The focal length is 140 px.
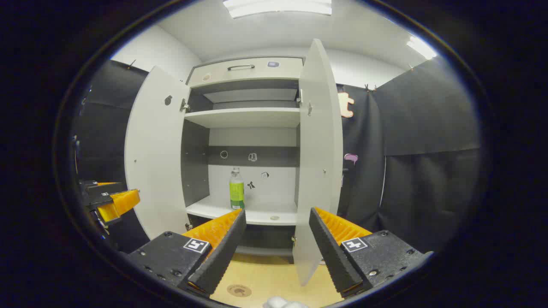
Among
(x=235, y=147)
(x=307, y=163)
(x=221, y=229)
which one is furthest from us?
(x=235, y=147)

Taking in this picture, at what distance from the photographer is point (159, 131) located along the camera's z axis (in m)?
0.320

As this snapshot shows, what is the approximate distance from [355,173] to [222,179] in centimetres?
94.5

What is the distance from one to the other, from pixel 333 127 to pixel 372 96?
1223mm

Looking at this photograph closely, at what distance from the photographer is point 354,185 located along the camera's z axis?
93.7 cm

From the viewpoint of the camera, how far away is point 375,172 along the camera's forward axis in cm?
89.2

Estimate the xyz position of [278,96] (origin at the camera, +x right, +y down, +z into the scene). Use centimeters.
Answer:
(2.3, -35.4, 64.8)

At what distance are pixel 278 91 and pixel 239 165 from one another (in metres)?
0.460

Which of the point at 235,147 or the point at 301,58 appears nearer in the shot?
the point at 301,58

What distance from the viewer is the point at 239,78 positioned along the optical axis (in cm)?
44.9

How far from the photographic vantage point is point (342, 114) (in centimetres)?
94.2

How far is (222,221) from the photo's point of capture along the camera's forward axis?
0.112 m

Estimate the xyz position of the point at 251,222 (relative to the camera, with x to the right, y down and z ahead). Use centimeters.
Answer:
(-8.6, 27.6, 45.5)

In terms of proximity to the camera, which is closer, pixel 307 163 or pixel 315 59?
pixel 315 59

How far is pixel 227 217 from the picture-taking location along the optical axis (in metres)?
0.121

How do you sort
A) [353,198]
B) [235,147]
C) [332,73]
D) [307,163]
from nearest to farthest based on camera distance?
1. [332,73]
2. [307,163]
3. [235,147]
4. [353,198]

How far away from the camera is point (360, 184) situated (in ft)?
3.040

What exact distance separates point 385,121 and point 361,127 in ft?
0.849

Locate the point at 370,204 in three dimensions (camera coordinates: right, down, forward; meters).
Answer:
(0.824, 0.459, 0.895)

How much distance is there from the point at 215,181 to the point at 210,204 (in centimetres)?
16.9

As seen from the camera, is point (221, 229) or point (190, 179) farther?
point (190, 179)

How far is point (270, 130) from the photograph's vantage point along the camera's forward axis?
2.212ft

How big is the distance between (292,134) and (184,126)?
50.5 cm
